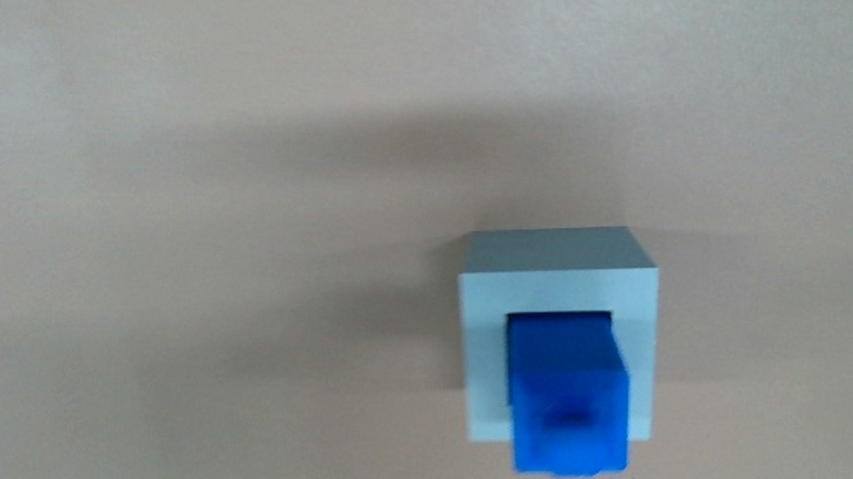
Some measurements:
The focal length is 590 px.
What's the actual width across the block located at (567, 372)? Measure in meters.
0.045
